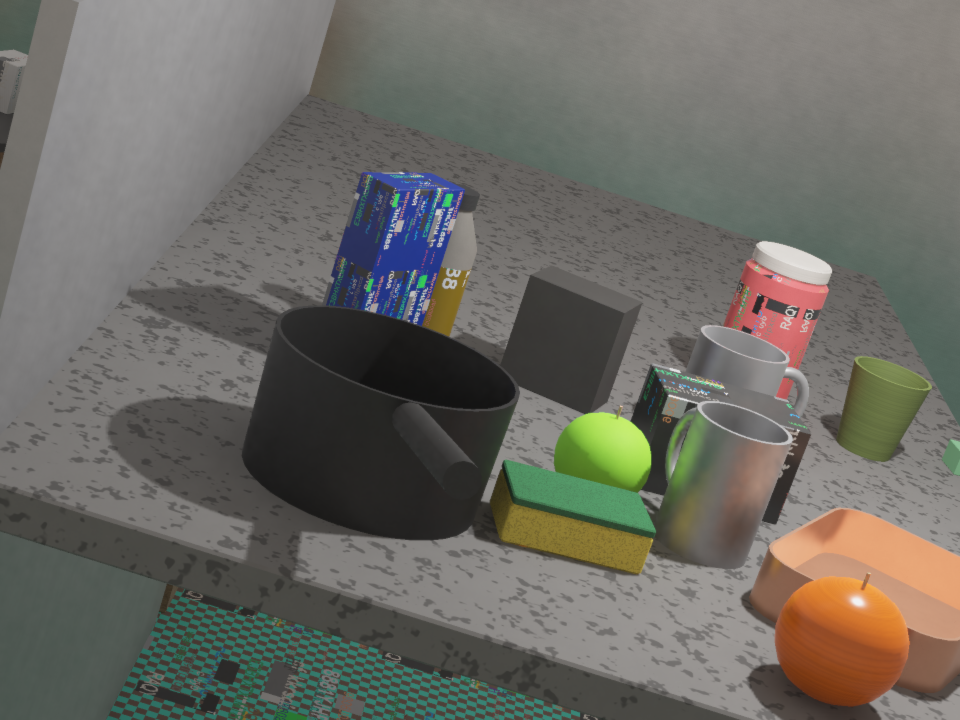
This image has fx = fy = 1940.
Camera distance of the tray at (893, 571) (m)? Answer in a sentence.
Its depth is about 1.47 m.
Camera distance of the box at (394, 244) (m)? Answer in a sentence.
Its depth is about 1.48 m.
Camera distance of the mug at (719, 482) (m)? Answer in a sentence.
Its depth is about 1.36 m.
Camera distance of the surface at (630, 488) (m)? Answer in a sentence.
Its depth is about 1.40 m.
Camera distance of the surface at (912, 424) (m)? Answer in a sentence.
Its depth is about 1.92 m.
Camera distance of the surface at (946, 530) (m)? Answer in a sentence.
Its depth is about 1.63 m.
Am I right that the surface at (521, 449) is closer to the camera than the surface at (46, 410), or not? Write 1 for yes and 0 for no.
0
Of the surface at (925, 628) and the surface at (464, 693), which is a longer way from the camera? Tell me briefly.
The surface at (464, 693), I'd say.
